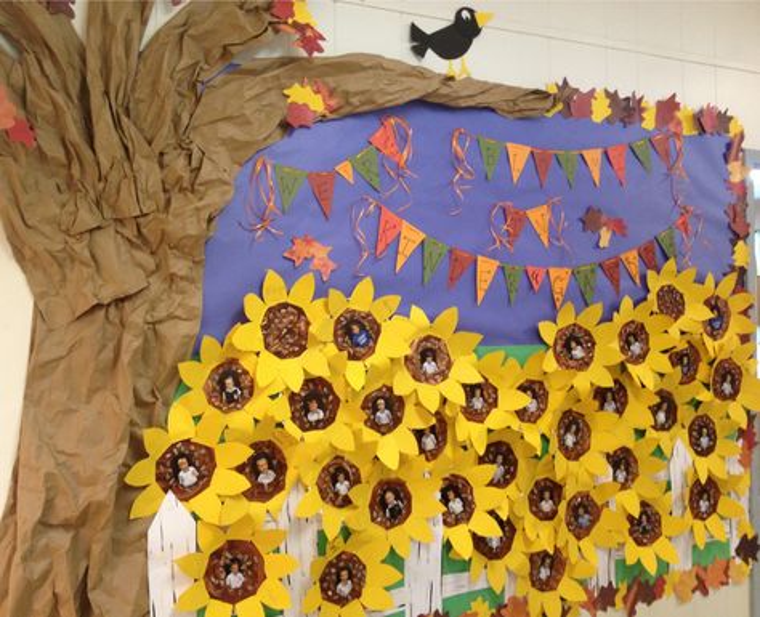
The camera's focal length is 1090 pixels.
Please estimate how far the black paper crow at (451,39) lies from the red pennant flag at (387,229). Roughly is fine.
The direct distance between the black paper crow at (451,39) and the red pennant flag at (387,229) works out to 0.5 m.

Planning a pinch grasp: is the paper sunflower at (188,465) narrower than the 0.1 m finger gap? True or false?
false

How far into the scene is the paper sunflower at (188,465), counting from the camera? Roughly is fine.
The z-distance from the camera to the paper sunflower at (188,465) is 2.5 m.

